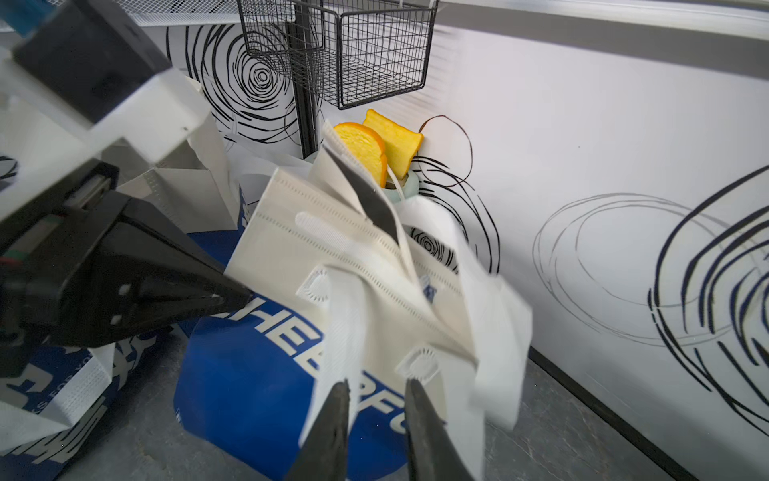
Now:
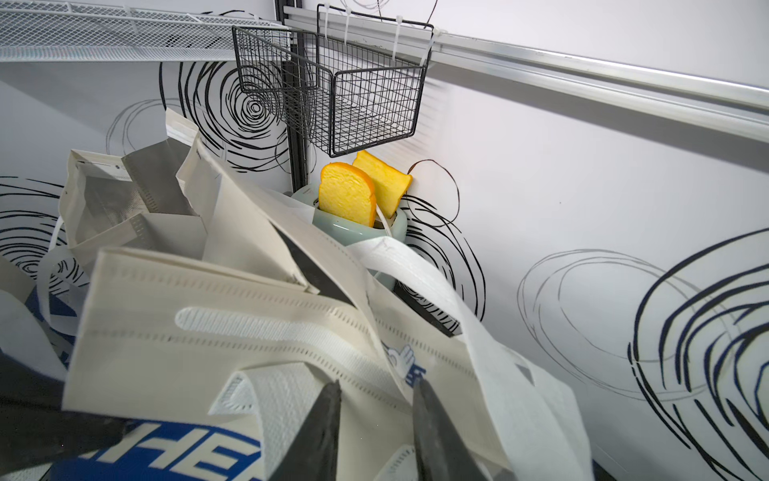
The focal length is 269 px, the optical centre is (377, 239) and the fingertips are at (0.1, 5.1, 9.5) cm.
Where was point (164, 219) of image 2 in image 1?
[174, 174]
